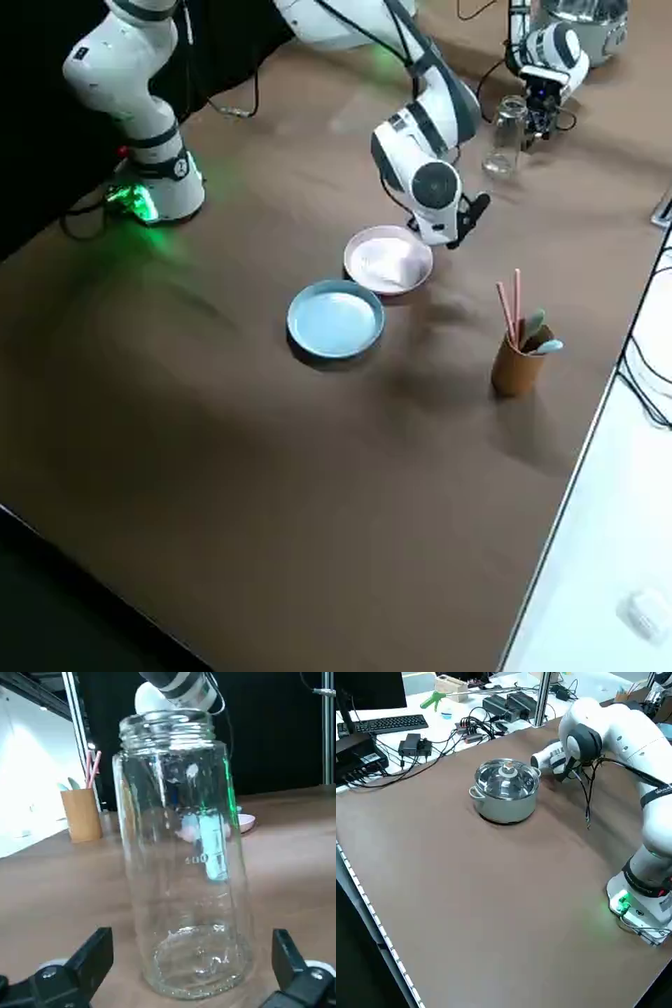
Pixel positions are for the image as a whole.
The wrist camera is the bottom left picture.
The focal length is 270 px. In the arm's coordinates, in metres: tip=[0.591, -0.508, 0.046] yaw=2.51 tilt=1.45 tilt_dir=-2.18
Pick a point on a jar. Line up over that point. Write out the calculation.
Jar: pixel (182, 854)
Spot straight below the gripper: (205, 998)
Error right in the picture ~ 0.000 m
Error up in the picture ~ 0.009 m
Picture right, in the arm's axes = (cos(yaw), sin(yaw)) = (cos(2.51), sin(2.51)) = (-0.807, 0.590)
Picture up, in the arm's axes = (-sin(yaw), cos(yaw)) = (-0.590, -0.807)
Move = error right * picture right + error up * picture up = 0.000 * (-0.807, 0.590) + 0.009 * (-0.590, -0.807) = (-0.005, -0.007) m
Goal = tip + move = (0.591, -0.508) + (-0.005, -0.007) = (0.586, -0.515) m
Length of the move = sqrt((-0.005)**2 + (-0.007)**2) = 0.009 m
Lined up to begin with (within 0.02 m)? 0.009 < 0.02, so yes
